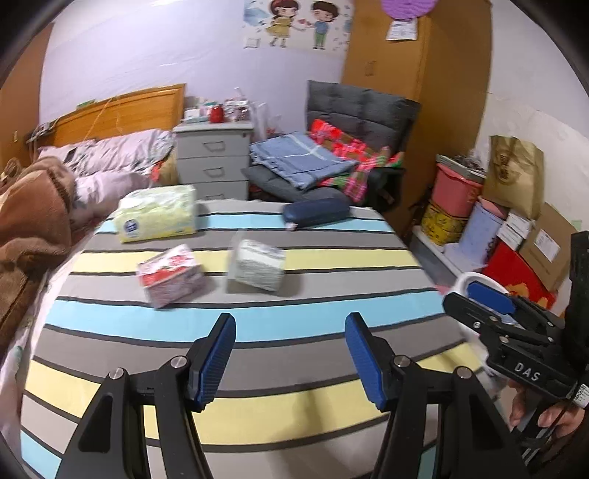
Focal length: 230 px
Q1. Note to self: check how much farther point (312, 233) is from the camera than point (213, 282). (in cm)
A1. 11.1

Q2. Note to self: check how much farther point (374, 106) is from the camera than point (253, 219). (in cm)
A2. 24.9

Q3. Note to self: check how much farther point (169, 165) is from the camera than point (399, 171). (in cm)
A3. 22.8

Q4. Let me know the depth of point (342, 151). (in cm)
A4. 77.7

